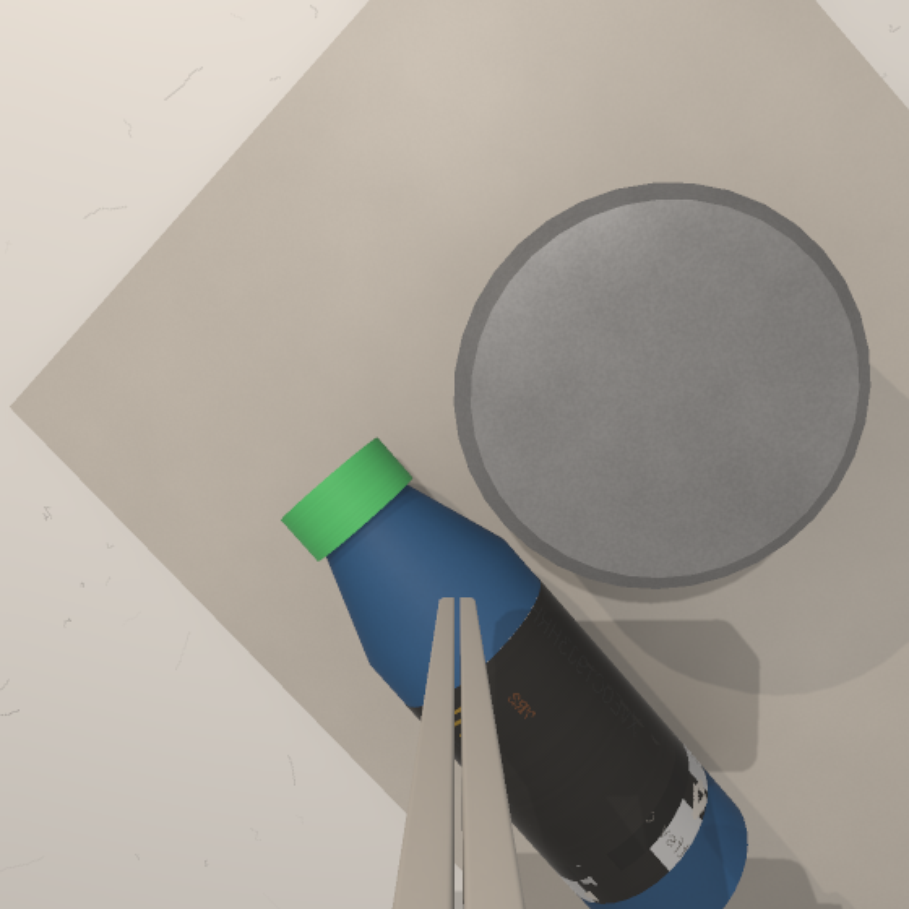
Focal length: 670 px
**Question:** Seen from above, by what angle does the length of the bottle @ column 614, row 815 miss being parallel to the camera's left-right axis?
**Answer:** Approximately 49 degrees

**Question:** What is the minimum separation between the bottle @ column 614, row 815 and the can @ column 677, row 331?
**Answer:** Approximately 0.005 m

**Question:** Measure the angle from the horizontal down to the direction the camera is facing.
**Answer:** Approximately 79 degrees

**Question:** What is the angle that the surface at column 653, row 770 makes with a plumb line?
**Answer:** Approximately 41 degrees

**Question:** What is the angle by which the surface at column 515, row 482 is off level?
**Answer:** Approximately 0 degrees

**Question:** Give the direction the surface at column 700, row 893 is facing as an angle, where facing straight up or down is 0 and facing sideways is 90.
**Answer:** Approximately 21 degrees

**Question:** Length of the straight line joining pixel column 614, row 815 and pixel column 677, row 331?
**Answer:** Approximately 0.103 m

